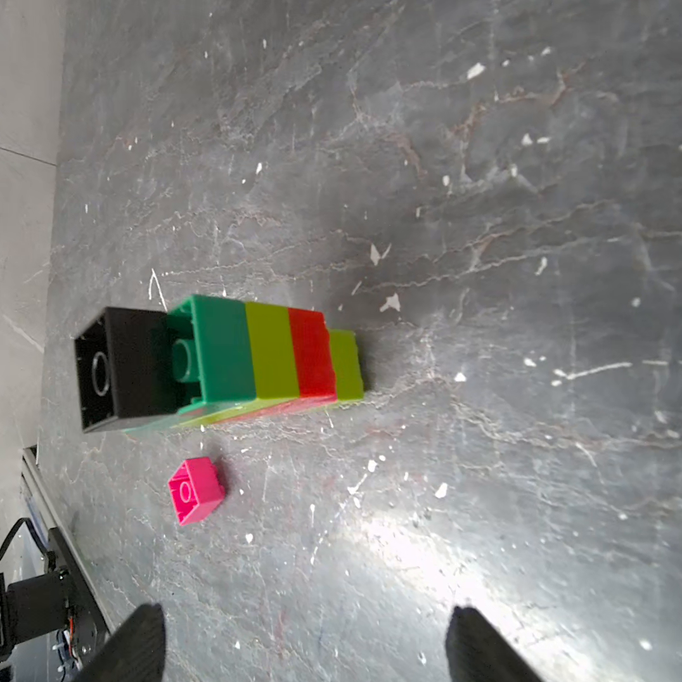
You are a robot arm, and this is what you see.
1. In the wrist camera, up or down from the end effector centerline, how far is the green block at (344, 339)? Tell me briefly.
Target offset 1.6 cm up.
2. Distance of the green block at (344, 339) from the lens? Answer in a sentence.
The depth is 19.9 cm.
